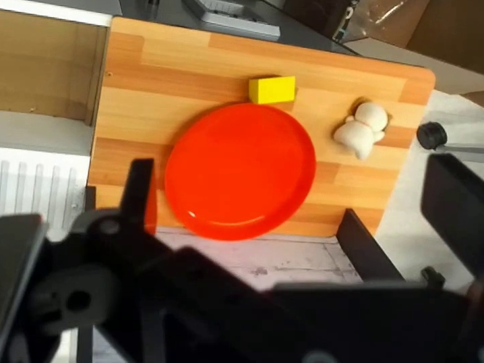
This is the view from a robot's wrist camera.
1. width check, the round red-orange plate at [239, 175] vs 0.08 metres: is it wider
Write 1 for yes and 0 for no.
1
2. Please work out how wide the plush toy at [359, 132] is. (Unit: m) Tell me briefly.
My estimate is 0.063 metres.
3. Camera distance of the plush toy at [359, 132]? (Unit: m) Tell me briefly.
The plush toy at [359, 132] sits about 0.592 metres away.
